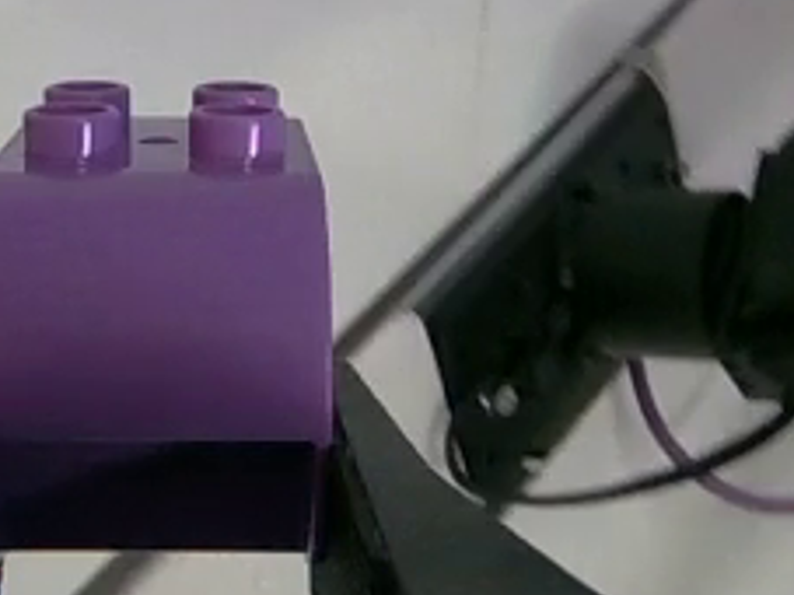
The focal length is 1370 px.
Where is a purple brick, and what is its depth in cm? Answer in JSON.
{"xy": [145, 257], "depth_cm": 11.3}
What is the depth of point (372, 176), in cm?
43.2
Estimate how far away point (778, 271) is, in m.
0.42
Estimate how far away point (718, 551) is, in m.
0.66
